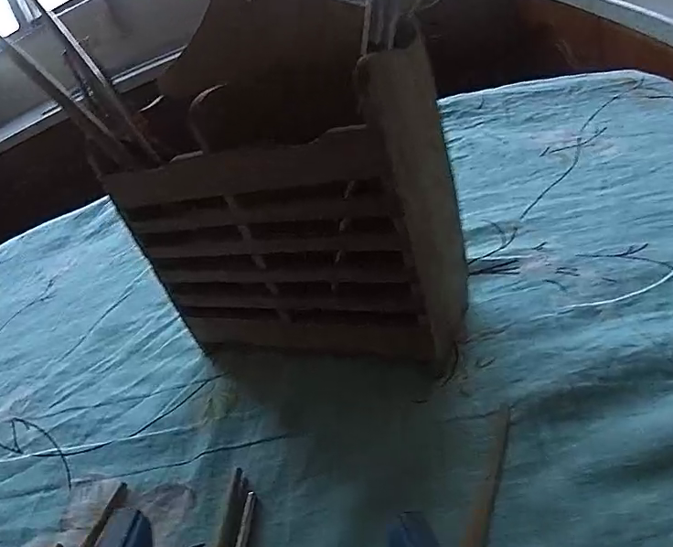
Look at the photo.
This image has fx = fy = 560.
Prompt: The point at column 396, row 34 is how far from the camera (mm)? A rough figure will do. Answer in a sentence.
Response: The camera is 210 mm from the point at column 396, row 34.

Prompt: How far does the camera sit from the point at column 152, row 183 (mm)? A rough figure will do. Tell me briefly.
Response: Maybe 241 mm.

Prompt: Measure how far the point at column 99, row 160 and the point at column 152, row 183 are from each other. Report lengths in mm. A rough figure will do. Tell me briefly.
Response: Around 33 mm, point to point.

